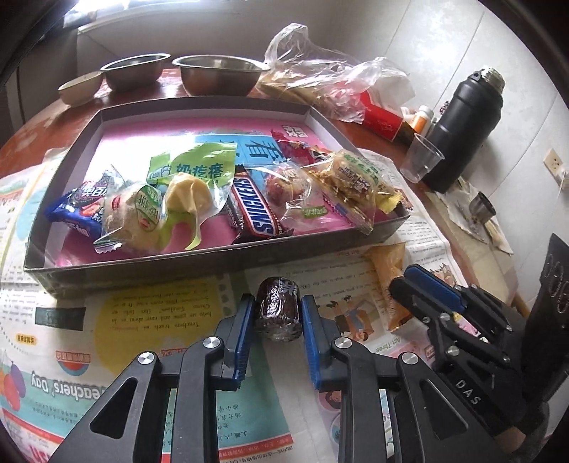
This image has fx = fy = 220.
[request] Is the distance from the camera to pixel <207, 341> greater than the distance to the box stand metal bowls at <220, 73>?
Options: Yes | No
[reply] No
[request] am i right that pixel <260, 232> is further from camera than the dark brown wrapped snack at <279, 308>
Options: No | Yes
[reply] Yes
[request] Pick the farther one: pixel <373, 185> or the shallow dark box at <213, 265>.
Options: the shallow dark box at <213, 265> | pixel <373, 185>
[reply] pixel <373, 185>
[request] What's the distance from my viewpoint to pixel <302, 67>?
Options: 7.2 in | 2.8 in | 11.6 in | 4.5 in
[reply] 11.6 in
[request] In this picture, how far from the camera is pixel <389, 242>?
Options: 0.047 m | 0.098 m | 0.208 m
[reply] 0.208 m
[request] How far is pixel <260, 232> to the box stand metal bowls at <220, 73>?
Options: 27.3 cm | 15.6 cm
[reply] 27.3 cm
